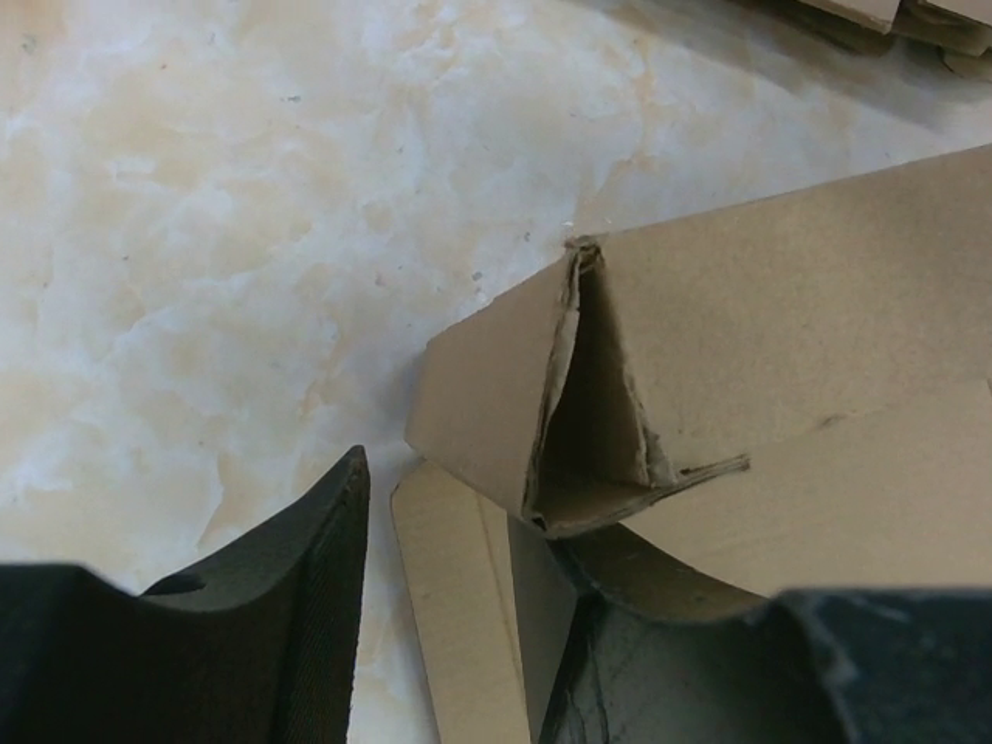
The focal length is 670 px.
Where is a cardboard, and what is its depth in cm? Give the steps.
Pixel: (724, 329)
Edge pixels: (721, 209), (801, 434)
Span in pixels = sqrt((801 - 721)**2 + (434 - 209)**2) = 239 px
Actual span ~ 2.9 cm
Depth = focal length * actual span / span in pixels = 670 * 2.9 / 239 = 8.1 cm
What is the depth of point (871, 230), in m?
0.086
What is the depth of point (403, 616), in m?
0.201
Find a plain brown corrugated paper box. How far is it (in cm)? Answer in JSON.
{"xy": [935, 244], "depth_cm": 8.7}
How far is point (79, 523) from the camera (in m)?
0.193
